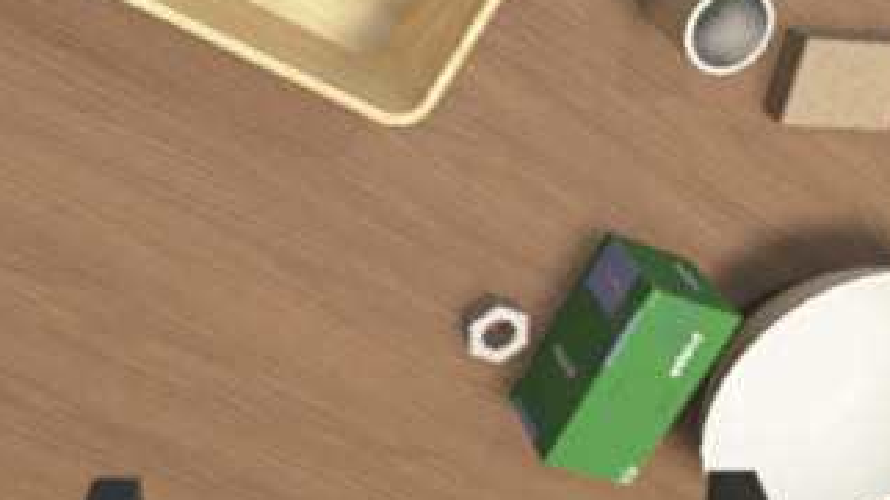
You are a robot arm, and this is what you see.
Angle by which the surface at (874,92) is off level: 0°
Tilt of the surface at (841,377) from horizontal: 3°
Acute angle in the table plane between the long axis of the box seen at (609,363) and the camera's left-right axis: 62°
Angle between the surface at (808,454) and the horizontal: 44°
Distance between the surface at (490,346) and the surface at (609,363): 5.6 cm
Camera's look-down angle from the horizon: 55°
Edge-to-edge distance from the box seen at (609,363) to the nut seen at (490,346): 1.5 cm
